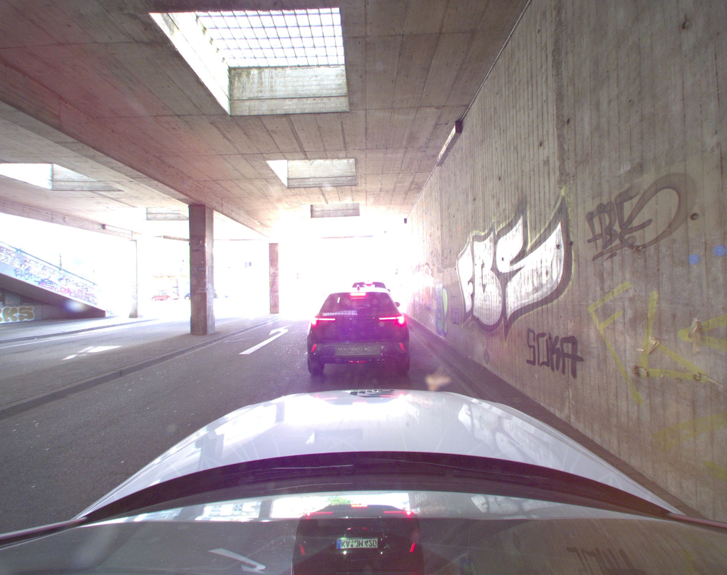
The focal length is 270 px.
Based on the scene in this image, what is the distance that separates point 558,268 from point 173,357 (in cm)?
736

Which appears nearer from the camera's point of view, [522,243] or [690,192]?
[690,192]

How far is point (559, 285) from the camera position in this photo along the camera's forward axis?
2907 mm

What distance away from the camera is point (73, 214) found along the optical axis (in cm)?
1178

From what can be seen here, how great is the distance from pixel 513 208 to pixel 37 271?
19.1 metres

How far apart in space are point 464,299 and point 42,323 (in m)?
19.2

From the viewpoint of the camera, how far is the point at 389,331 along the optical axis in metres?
4.46

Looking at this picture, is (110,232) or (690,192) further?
(110,232)

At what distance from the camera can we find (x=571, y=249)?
2.72m

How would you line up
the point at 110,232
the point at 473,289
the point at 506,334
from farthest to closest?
the point at 110,232 > the point at 473,289 > the point at 506,334

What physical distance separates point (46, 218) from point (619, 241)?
18.0 meters

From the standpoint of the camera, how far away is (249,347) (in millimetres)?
7092

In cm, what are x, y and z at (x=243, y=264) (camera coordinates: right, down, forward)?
(-2211, -370, 4797)

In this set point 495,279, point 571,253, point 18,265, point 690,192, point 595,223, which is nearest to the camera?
point 690,192

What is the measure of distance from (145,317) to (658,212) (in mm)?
20945

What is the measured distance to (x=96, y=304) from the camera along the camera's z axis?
591 inches

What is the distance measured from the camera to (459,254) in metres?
5.95

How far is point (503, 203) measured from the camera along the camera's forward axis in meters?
4.05

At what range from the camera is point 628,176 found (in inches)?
84.0

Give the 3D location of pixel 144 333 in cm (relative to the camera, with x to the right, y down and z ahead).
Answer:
(-798, 169, 970)

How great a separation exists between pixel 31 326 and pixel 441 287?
58.2ft

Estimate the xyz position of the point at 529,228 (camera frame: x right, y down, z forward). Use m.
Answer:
(2.02, -0.71, 3.40)

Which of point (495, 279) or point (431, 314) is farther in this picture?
point (431, 314)
